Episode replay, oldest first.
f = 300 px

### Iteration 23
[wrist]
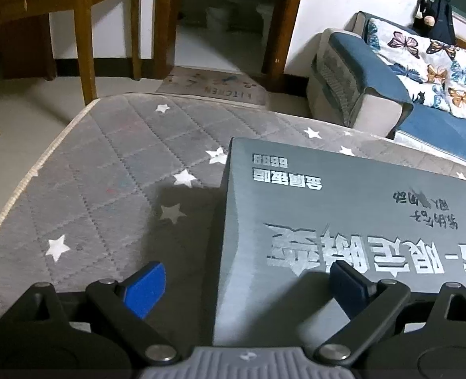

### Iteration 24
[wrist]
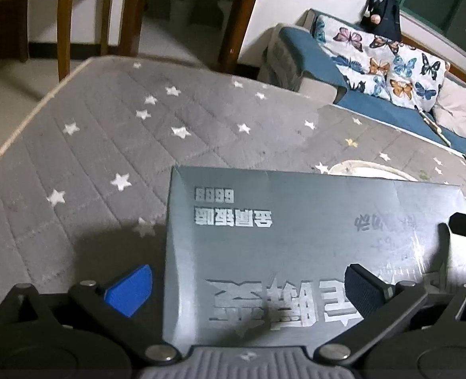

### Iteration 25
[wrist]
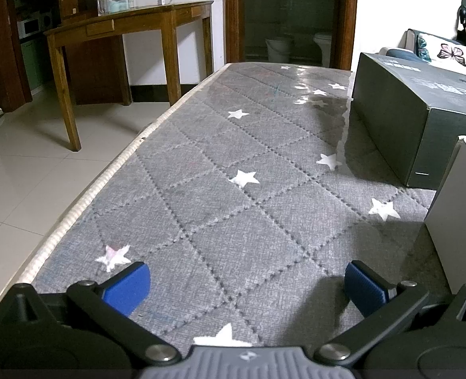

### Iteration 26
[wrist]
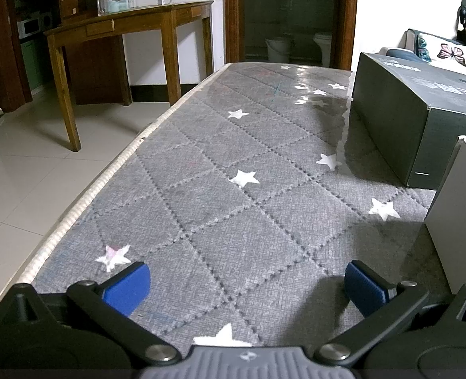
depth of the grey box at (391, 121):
9.8 inches.
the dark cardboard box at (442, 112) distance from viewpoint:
7.1 inches.
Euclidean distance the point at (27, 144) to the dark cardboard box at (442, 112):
98.6 inches.
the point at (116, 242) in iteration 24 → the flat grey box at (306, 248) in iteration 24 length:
7.1 inches.
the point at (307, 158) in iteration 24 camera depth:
17.5 inches.
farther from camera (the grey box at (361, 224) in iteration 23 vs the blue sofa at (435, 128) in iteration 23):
The blue sofa.
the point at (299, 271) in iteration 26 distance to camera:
6.5 inches.
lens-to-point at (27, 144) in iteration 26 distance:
75.4 inches.
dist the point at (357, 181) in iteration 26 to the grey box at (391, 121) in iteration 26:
3.0 inches.
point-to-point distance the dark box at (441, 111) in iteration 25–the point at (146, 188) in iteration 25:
9.5 inches.
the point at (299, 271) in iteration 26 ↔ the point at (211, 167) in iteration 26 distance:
4.9 inches.
